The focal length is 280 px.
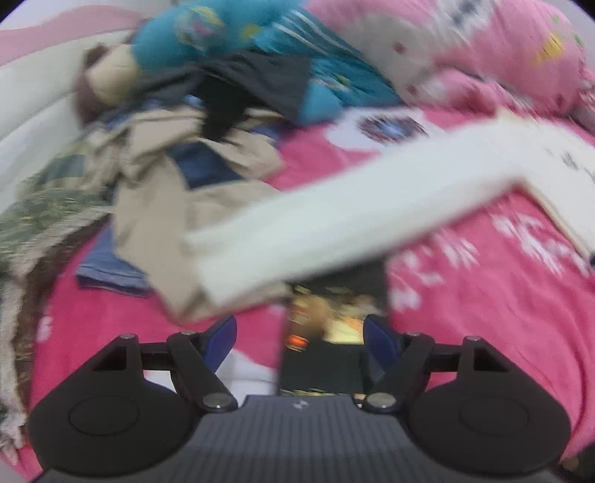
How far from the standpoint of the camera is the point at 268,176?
33.7 cm

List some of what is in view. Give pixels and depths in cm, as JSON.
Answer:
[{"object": "tan garment", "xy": [160, 222], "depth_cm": 27.1}]

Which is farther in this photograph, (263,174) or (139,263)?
(263,174)

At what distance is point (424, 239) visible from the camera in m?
0.221

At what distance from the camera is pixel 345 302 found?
19.7cm

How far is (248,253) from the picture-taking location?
21.2 centimetres

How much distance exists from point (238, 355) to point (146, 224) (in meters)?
0.190

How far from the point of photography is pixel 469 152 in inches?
11.19

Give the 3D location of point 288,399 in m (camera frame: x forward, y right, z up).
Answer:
(0.060, -0.003, -0.035)

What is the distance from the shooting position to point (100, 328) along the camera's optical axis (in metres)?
0.205

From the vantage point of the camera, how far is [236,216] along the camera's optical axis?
23.0cm

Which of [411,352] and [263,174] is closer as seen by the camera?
[411,352]

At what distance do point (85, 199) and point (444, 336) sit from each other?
1.432ft

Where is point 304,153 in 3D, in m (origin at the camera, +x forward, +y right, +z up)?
(0.372, 0.006, 0.142)

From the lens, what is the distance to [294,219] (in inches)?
8.71

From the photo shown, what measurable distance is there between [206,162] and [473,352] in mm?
342

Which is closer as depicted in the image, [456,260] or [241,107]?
[456,260]
